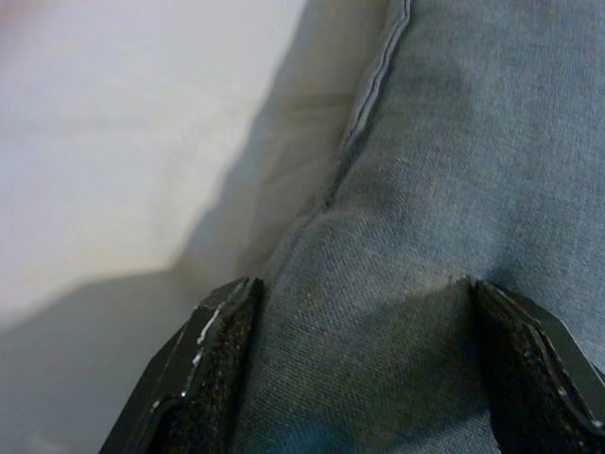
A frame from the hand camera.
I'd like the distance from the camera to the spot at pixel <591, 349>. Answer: 9.8 cm
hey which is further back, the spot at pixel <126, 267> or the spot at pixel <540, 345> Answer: the spot at pixel <126, 267>
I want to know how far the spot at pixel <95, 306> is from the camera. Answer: 12.1 cm
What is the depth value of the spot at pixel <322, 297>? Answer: 9.6 cm
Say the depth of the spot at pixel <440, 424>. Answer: 9.1 cm
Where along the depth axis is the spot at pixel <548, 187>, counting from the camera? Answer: 11.0 cm
